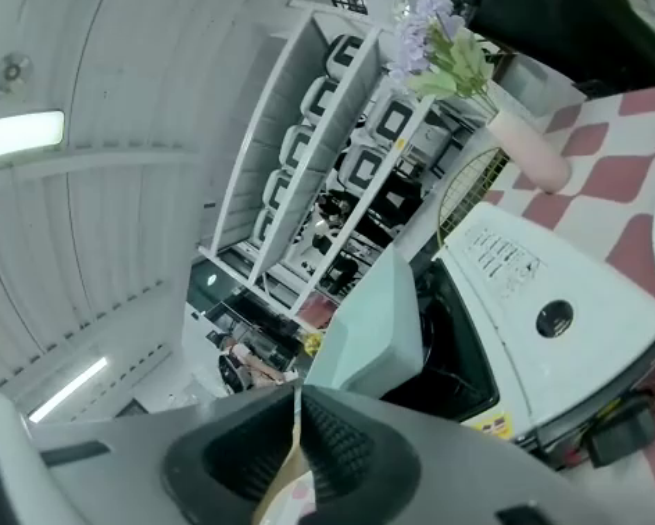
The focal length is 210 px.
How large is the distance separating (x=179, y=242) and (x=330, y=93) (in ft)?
7.743

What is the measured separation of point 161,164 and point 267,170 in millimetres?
1113

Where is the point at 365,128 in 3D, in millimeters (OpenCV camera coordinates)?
(251, -839, 1220)

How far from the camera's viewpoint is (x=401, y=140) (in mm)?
986

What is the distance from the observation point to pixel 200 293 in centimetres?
499.4

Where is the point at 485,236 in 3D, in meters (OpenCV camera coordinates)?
(0.161, -0.029, 0.192)

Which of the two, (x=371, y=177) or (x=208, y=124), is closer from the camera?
(x=371, y=177)

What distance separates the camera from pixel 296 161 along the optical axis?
4.254 feet

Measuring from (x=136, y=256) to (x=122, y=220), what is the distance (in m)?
0.539

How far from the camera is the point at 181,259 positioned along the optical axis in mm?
2436

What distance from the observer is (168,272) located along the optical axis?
8.112 feet

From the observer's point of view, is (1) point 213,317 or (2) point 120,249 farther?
(1) point 213,317

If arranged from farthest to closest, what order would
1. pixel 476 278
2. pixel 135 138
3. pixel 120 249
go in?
pixel 120 249 > pixel 135 138 > pixel 476 278

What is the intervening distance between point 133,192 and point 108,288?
112.9 centimetres

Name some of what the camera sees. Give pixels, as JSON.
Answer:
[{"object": "pan", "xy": [373, 336]}]

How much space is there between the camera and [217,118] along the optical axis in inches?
68.79

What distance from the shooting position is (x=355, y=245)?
3708 mm

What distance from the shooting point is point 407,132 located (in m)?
0.974
